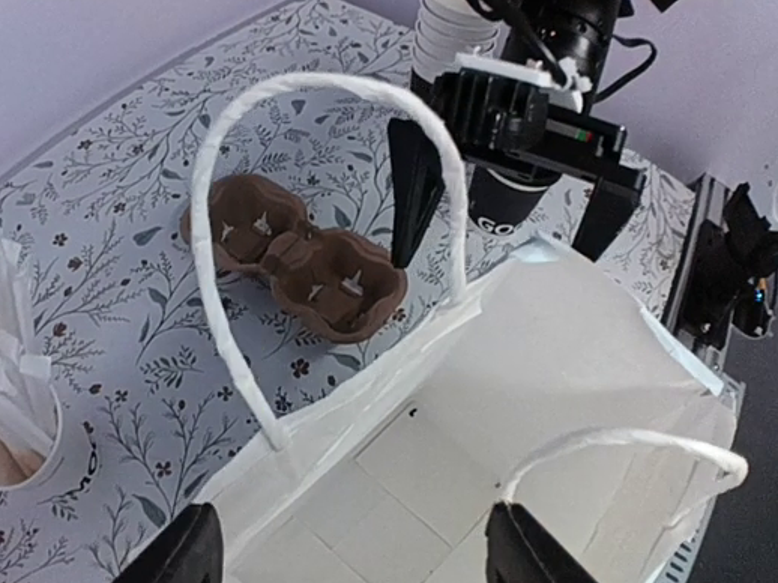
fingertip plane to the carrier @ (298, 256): 0.34 m
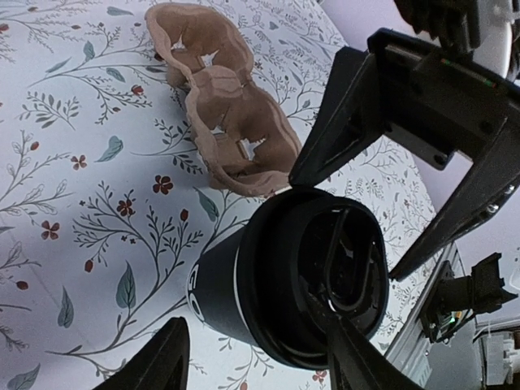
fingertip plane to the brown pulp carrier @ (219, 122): 0.19 m
